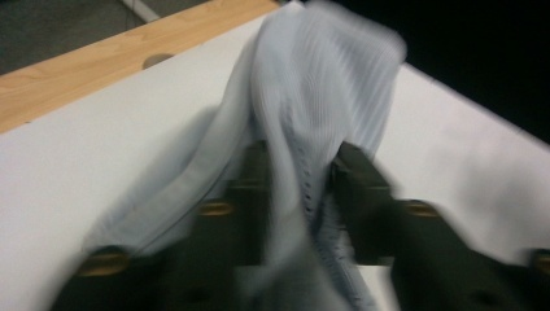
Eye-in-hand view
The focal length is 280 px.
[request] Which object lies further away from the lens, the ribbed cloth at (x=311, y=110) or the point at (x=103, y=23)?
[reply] The point at (x=103, y=23).
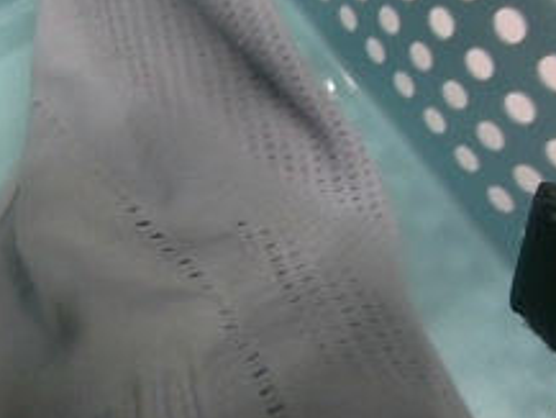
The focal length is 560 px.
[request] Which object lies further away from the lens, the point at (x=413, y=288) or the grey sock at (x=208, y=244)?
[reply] The point at (x=413, y=288).
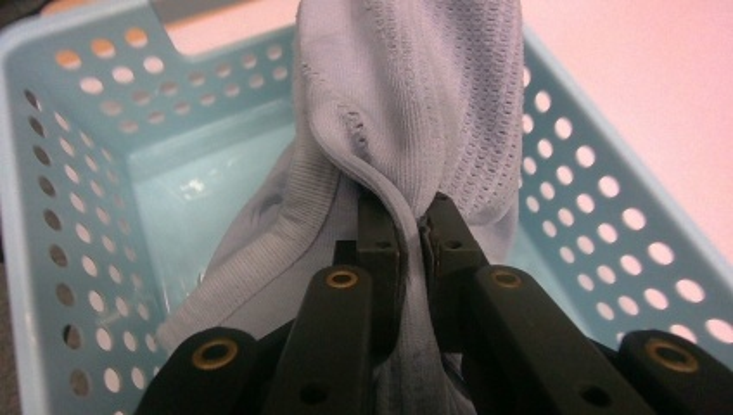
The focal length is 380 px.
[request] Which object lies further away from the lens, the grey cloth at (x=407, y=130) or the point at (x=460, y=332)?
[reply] The grey cloth at (x=407, y=130).
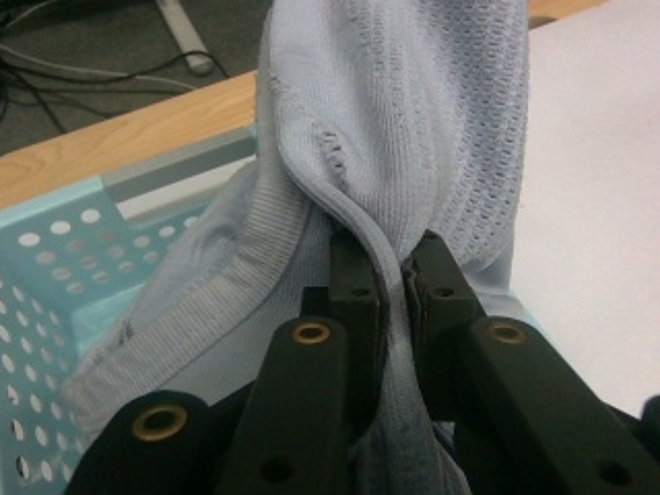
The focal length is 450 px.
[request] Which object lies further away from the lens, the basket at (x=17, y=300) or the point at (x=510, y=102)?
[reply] The basket at (x=17, y=300).
